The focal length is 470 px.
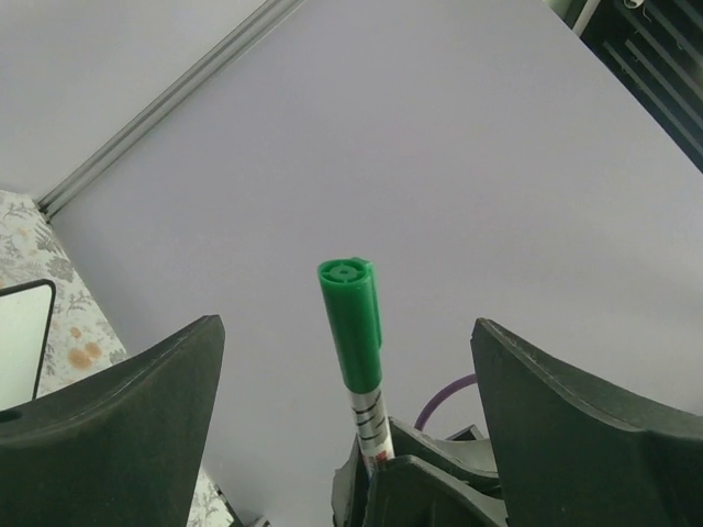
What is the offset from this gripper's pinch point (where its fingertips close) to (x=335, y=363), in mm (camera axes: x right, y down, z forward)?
(-27, 155, 676)

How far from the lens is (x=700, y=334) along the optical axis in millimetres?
719

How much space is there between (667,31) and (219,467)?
2.770 m

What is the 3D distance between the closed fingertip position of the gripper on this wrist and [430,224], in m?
0.679

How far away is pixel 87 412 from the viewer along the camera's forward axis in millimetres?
76

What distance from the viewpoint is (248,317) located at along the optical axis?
85.9cm

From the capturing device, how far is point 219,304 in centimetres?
87.1

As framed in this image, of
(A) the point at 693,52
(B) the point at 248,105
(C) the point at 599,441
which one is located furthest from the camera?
(A) the point at 693,52

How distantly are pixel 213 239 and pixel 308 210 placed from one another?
189mm

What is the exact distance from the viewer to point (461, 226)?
79.8 cm

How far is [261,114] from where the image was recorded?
88.0cm

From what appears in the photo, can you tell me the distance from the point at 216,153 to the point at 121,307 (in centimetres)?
34.5

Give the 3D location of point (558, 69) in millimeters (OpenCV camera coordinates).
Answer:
(346, -324, 783)

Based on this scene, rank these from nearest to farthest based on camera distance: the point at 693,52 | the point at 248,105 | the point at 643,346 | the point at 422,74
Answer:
the point at 643,346, the point at 422,74, the point at 248,105, the point at 693,52

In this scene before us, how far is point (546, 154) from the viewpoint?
2.554 feet

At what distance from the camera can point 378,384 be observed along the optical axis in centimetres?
12.6

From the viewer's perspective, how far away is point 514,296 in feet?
2.542

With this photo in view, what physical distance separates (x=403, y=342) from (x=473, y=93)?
1.449ft

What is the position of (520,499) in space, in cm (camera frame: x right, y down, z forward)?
(3.8, 5.3, 10.5)

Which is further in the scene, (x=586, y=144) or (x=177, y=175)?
(x=177, y=175)

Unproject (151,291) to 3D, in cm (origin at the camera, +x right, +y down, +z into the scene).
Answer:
(-38.0, 5.3, 89.8)

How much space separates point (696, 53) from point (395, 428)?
9.250ft

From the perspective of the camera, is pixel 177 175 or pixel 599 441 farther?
pixel 177 175

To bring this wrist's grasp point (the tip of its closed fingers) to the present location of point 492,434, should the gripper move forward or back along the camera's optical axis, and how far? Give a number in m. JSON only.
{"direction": "back", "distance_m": 0.022}

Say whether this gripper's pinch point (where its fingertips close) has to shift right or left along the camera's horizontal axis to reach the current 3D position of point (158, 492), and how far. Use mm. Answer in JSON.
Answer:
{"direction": "left", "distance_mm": 40}

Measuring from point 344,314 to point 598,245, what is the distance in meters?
0.763

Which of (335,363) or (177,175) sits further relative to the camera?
(177,175)
